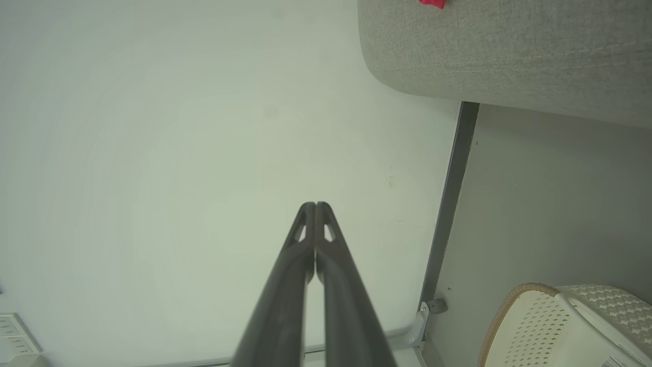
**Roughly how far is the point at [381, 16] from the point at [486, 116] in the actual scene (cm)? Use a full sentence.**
The estimated distance from the point at [486, 116] to the point at [381, 16] is 42.2 cm.

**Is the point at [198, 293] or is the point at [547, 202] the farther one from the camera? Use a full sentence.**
Between the point at [198, 293] and the point at [547, 202], the one lying at greater depth is the point at [198, 293].

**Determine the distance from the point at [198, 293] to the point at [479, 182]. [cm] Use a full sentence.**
Going straight from the point at [198, 293] to the point at [479, 182] covers 83.8 cm.

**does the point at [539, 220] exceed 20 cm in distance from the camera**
Yes.

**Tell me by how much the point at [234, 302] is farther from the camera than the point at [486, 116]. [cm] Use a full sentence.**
The depth gap between the point at [486, 116] and the farther point at [234, 302] is 18.1 cm.

